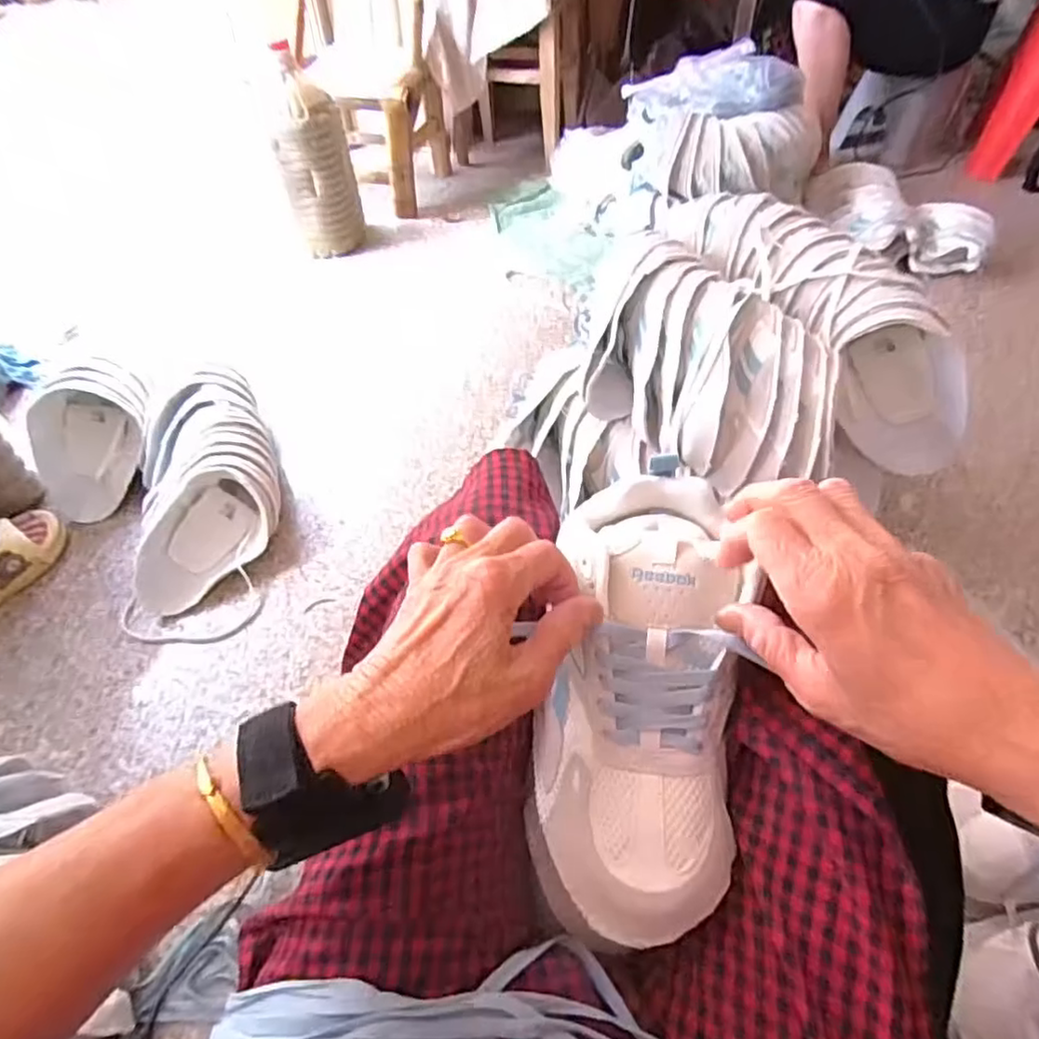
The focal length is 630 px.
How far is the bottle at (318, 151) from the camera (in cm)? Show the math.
Endpoints: (283, 41), (338, 256)
True size ≈ 50.1 cm
Size in the image = sqrt((338 - 283)^2 + (256 - 41)^2) = 222 px
Distance from the camera = focal length * true size / size in the image = 630 * 50.1 / 222 = 142.2 cm
